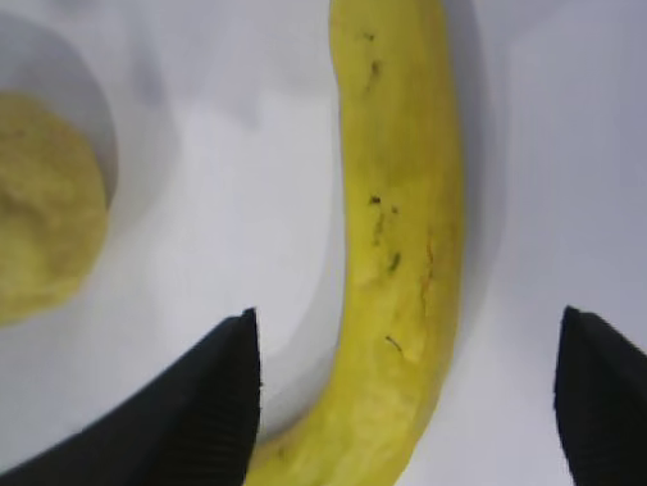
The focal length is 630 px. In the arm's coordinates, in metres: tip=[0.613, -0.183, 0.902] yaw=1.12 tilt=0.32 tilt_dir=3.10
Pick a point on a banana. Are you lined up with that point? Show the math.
Banana: at (399, 199)
Where the gripper would land: (427, 294)
Offset right in the image ≈ -0.007 m
Offset up in the image ≈ 0.026 m
Image right, in the arm's axes = (cos(yaw), sin(yaw)) = (cos(1.12), sin(1.12)) = (0.436, 0.900)
Image up, in the arm's axes = (-sin(yaw), cos(yaw)) = (-0.900, 0.436)
Move = offset right * image right + offset up * image up = -0.007 * (0.436, 0.900) + 0.026 * (-0.900, 0.436) = (-0.026, 0.005) m
Target = tip + move = (0.613, -0.183) + (-0.026, 0.005) = (0.587, -0.178) m
Length of the move = sqrt((-0.026)^2 + 0.005^2) = 0.026 m
Lined up (within 0.02 m)? 0.026 >= 0.02, so no
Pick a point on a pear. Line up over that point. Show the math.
Pear: at (45, 204)
Where the gripper would land: (427, 294)
Offset right in the image ≈ -0.102 m
Offset up in the image ≈ 0.025 m
Image right, in the arm's axes = (cos(yaw), sin(yaw)) = (cos(1.12), sin(1.12)) = (0.436, 0.900)
Image up, in the arm's axes = (-sin(yaw), cos(yaw)) = (-0.900, 0.436)
Move = offset right * image right + offset up * image up = -0.102 * (0.436, 0.900) + 0.025 * (-0.900, 0.436) = (-0.067, -0.081) m
Target = tip + move = (0.613, -0.183) + (-0.067, -0.081) = (0.546, -0.264) m
Length of the move = sqrt((-0.067)^2 + (-0.081)^2) = 0.105 m
Lined up already (within 0.02 m)? 0.105 >= 0.02, so no
